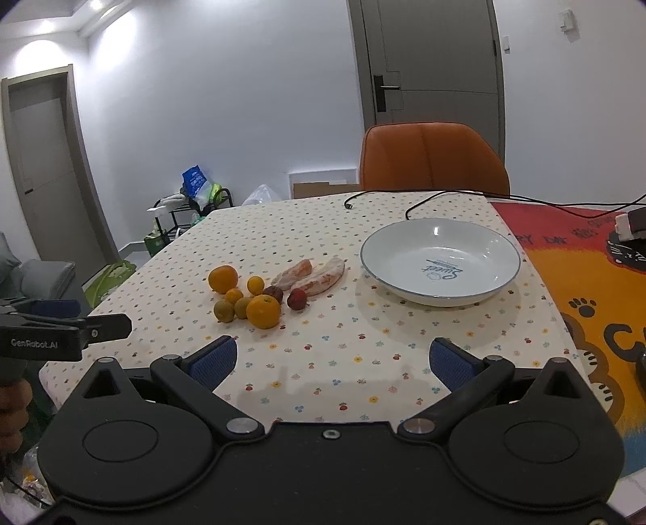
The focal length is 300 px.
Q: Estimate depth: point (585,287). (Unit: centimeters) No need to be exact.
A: I'd estimate 31 centimeters.
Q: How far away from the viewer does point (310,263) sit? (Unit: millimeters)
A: Depth: 430 millimeters.
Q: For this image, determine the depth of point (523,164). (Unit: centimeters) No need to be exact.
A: About 136 centimeters.
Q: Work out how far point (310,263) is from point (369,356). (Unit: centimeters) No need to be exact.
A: Approximately 19 centimeters.
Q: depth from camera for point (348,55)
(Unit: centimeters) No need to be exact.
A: Its depth is about 150 centimeters.
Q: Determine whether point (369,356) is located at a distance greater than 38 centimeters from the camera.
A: no
